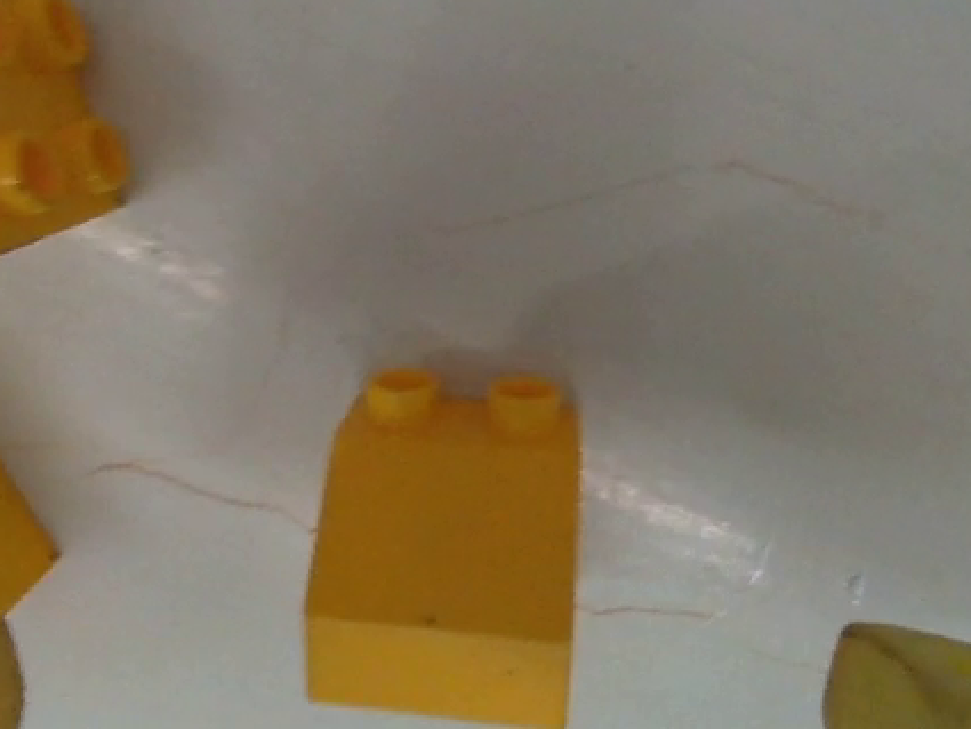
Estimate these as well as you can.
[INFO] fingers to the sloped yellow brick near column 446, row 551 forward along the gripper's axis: 1.6 centimetres
